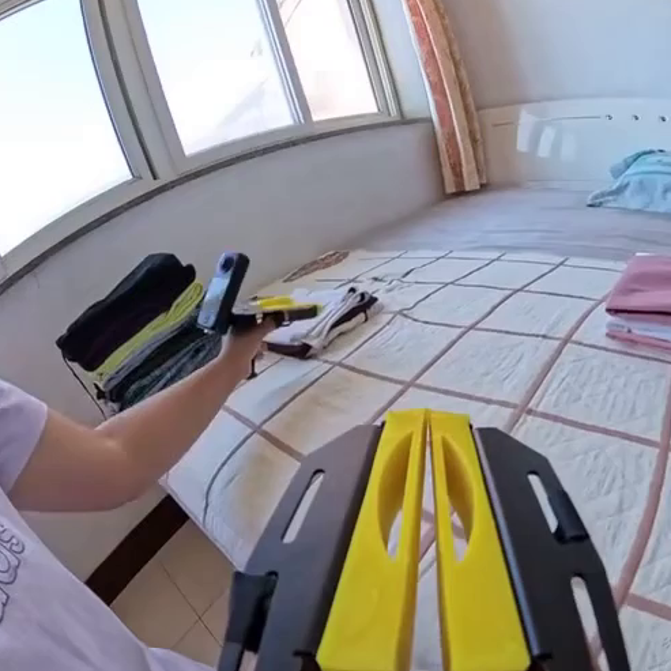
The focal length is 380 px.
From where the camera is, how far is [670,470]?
33.8 centimetres

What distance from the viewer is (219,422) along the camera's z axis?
0.879 m

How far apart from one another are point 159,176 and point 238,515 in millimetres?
1697

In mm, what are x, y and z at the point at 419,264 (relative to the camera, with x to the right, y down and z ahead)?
(301, -271, 1429)

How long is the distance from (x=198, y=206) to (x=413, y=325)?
128.6 centimetres

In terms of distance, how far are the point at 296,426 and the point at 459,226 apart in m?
1.504

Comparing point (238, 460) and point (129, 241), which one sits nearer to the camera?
point (238, 460)

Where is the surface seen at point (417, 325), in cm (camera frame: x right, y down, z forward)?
(20.0, -2.8, 95.5)

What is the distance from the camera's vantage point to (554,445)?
455 millimetres

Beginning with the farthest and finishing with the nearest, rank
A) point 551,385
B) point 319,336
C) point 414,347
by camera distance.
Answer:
point 319,336 > point 414,347 > point 551,385

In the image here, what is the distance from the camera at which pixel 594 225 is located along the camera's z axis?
142.4 centimetres

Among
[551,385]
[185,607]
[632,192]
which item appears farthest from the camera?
[632,192]

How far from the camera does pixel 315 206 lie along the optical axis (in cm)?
211.0

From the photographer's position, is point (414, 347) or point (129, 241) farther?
point (129, 241)

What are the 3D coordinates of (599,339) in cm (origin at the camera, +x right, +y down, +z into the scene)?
(51.6, -2.5, 65.2)

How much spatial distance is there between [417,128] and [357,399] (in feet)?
7.832

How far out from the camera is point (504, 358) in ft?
2.283

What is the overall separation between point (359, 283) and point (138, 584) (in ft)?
5.845

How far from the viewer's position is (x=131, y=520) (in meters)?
1.662

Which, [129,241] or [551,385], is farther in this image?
[129,241]

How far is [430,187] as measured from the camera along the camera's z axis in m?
2.598

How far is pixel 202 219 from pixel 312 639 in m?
1.916

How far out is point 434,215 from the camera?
7.356ft
